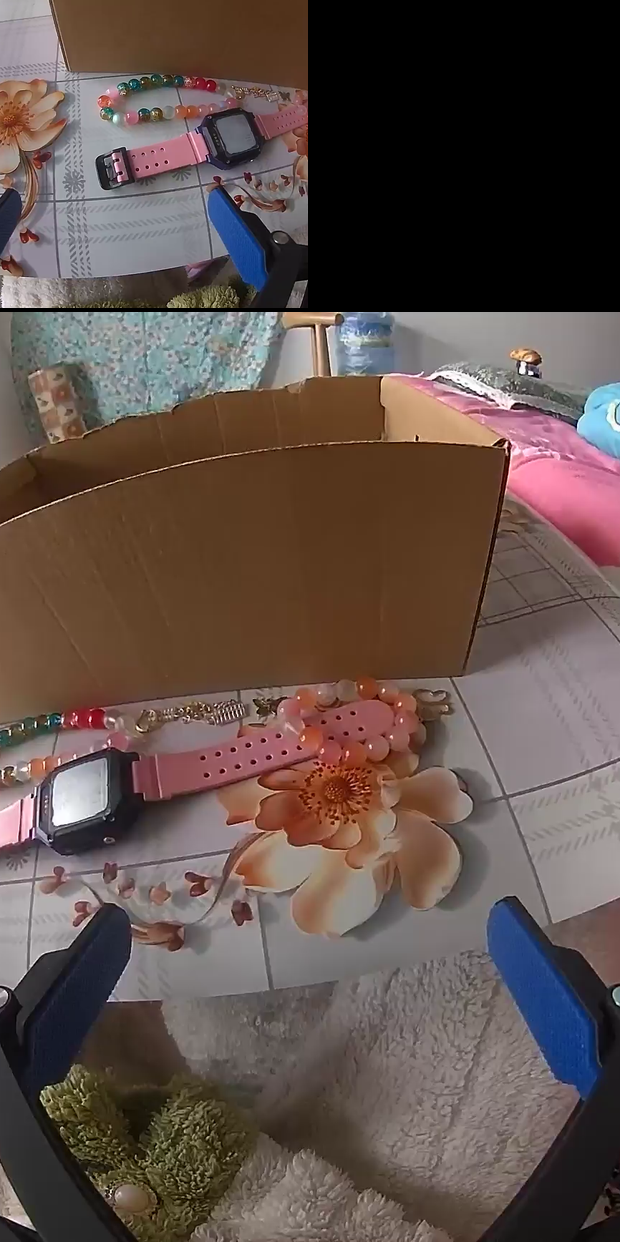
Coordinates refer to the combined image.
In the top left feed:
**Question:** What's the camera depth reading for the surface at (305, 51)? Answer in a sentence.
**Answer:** The photo places the surface at (305, 51) at a depth of 155 millimeters.

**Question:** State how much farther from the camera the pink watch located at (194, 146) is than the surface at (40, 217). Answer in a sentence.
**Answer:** The depth of the pink watch located at (194, 146) exceeds that of the surface at (40, 217) by 24 millimeters.

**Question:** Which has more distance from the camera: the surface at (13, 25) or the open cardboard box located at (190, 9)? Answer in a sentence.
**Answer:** Depth comparison of the open cardboard box located at (190, 9) and the surface at (13, 25): the farther is the surface at (13, 25).

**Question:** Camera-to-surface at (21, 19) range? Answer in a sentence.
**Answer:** Seen from the camera, the surface at (21, 19) lies at a depth of 195 millimeters.

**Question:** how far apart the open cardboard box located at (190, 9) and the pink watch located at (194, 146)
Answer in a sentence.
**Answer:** Between the open cardboard box located at (190, 9) and the pink watch located at (194, 146), the distance is 91 millimeters.

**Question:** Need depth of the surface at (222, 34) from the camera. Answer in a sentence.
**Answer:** The surface at (222, 34) has a depth from the camera of 145 millimeters.

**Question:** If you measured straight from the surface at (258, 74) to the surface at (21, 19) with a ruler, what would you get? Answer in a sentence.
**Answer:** Measured point to point, the surface at (258, 74) and the surface at (21, 19) are 253 millimeters apart.

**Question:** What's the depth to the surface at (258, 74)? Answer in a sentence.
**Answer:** The surface at (258, 74) appears at a camera distance of 191 millimeters.

